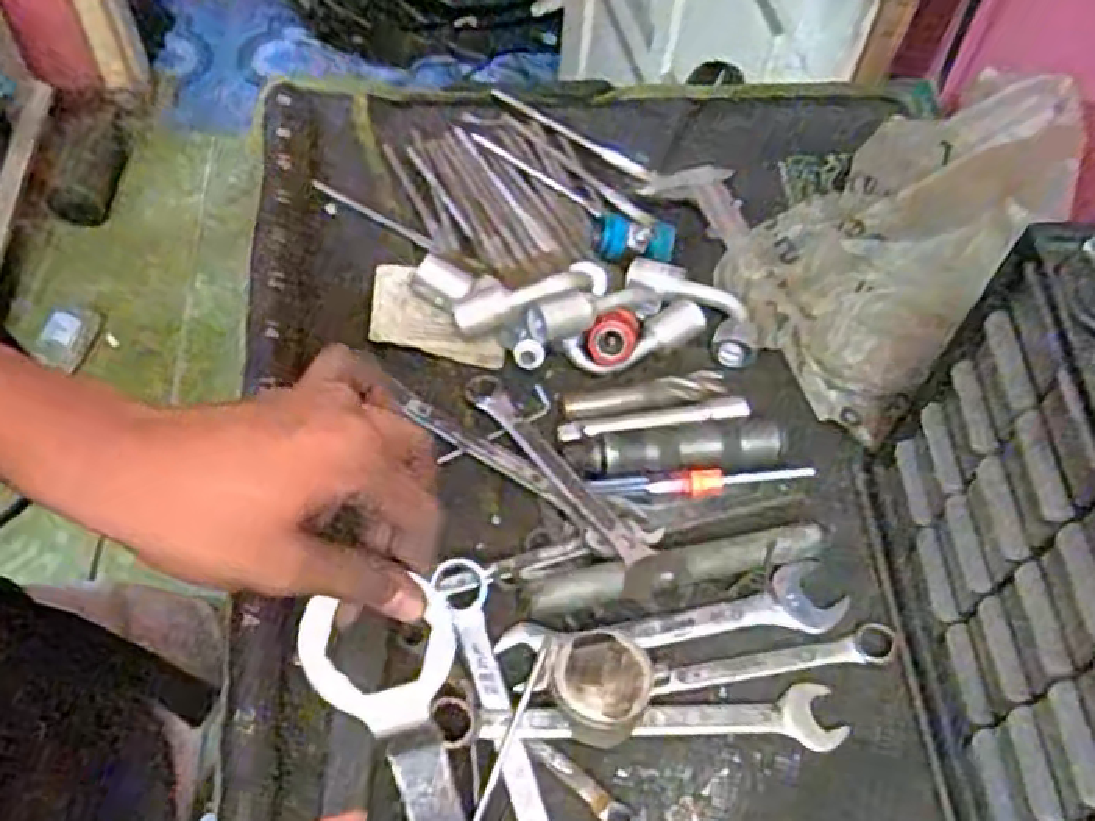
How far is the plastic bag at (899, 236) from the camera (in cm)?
61.7
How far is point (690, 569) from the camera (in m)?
0.547
